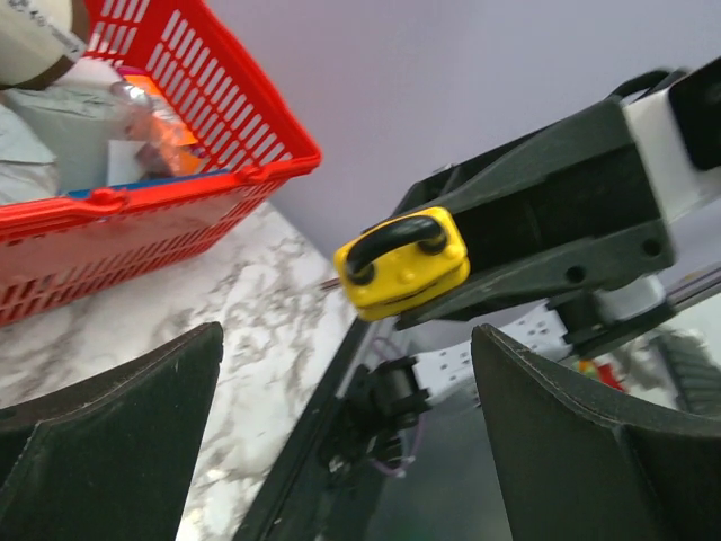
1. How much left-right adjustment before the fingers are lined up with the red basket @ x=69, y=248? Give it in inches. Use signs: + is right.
-9.1
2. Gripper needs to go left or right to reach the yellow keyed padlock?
right
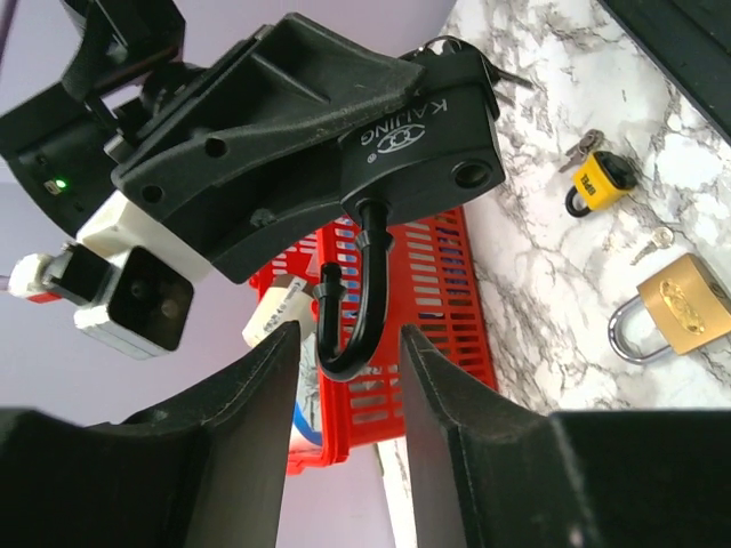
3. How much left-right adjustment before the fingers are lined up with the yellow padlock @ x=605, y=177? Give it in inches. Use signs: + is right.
+8.7
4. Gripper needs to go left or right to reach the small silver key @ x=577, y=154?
right
